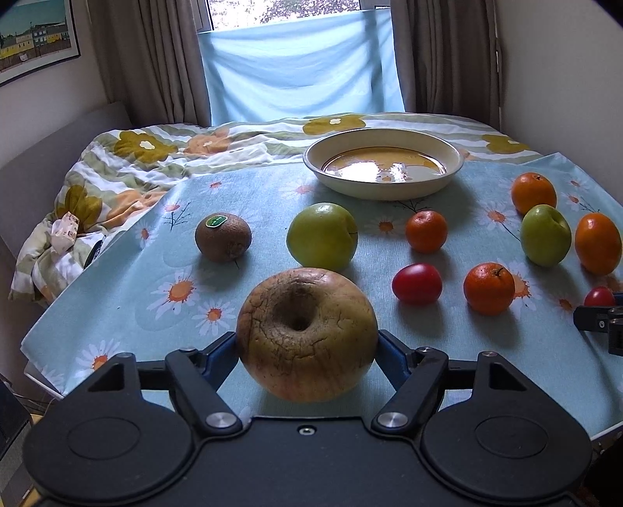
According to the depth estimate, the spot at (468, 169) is 340 mm from the camera.
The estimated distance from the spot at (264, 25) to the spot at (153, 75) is 675 mm.
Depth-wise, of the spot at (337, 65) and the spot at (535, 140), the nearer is the spot at (535, 140).
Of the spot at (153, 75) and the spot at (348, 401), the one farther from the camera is the spot at (153, 75).
